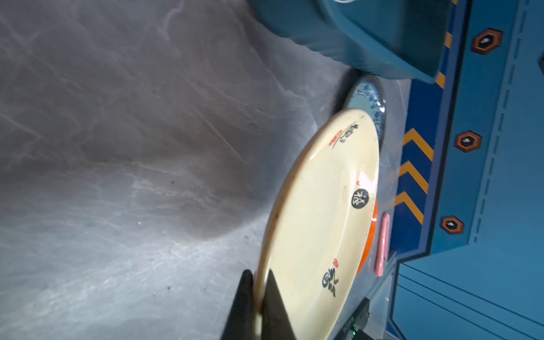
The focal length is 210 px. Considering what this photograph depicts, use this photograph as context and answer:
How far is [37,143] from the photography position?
0.09 meters

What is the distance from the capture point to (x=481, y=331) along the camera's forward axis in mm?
556

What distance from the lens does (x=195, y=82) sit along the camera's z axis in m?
0.14

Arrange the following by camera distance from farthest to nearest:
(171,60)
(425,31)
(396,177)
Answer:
(396,177) > (425,31) > (171,60)

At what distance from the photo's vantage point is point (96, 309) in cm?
11.9

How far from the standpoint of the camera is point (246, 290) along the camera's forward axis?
76mm

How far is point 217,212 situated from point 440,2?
16.51 inches

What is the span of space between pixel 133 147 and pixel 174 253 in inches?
3.03

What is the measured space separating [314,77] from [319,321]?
0.709ft

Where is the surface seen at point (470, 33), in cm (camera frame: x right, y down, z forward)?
(43.1, -27.8, 47.4)

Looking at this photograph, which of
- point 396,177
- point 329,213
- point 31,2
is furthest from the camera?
point 396,177

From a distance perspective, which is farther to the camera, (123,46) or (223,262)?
(223,262)

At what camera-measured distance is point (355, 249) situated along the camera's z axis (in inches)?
7.45

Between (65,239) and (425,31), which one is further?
(425,31)

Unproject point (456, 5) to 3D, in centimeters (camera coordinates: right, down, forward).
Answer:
(40.7, -34.3, 47.9)

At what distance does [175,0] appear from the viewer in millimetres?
121

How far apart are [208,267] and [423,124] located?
61.5 cm

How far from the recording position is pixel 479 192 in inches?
20.16

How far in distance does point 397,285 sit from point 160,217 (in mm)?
771

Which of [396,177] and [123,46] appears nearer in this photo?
[123,46]

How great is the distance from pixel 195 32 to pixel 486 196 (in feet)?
2.19

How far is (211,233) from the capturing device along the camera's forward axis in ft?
0.55

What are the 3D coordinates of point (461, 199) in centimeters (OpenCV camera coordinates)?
(45.6, 6.7, 53.5)
